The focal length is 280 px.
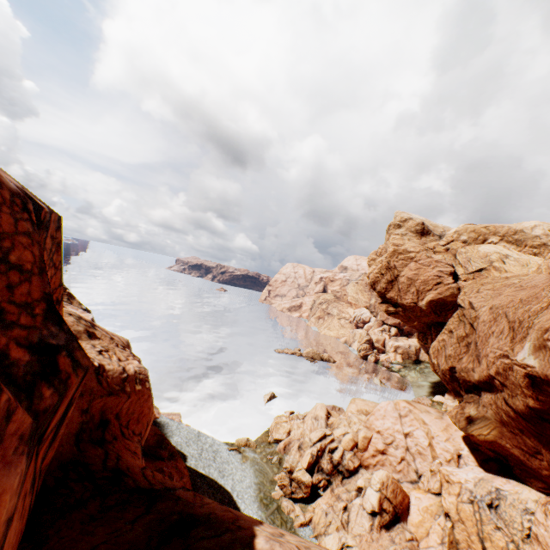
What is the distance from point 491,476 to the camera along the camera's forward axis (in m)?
21.6

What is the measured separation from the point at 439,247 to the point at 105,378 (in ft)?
211

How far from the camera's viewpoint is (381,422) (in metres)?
30.0

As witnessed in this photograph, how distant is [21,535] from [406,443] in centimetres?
3212

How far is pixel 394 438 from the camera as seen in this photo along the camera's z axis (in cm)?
2906

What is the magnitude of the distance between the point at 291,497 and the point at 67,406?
2787 cm

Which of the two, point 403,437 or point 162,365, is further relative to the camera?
point 162,365

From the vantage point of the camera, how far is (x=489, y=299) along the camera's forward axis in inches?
953

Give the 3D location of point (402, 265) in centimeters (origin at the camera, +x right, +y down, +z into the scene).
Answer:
(2607, -184, 5619)

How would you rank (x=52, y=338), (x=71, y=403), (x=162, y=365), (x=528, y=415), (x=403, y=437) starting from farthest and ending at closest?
(x=162, y=365)
(x=403, y=437)
(x=528, y=415)
(x=71, y=403)
(x=52, y=338)

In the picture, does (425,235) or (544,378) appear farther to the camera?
(425,235)

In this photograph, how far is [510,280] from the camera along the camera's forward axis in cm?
2469

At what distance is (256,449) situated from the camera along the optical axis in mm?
33594

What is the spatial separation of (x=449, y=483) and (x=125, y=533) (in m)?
26.9

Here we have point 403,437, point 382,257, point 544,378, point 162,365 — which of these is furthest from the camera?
point 382,257

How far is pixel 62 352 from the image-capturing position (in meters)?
5.41

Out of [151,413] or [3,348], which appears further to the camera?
[151,413]

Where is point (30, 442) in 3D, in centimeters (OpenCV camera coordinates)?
(-362, 248, 407)

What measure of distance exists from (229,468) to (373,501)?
14.0m

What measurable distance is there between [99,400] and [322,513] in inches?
945

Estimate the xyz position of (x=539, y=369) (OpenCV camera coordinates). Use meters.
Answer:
(15.84, 5.64, 16.48)

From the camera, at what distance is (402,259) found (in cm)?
5666

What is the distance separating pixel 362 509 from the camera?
2377 cm
